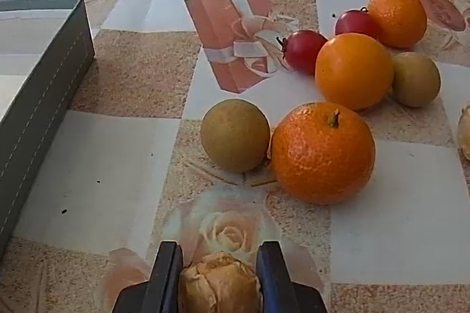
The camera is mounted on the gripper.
Which one's further back, the mandarin at pixel <323, 152> or the wrinkled tan fruit at pixel <220, 312>? the mandarin
How much is the width of the brown round fruit at pixel <235, 135>? (in millimeters) 26mm
How far are the mandarin at pixel <323, 152> and the wrinkled tan fruit at pixel <220, 312> from each other? (in millimeters) 59mm
Along the viewing direction, how far away is the brown round fruit at pixel <235, 135>? (in millimeters) 137mm
So how far is the brown round fruit at pixel <235, 135> from the gray box at pixel <33, 129>? (in millimeters) 77mm
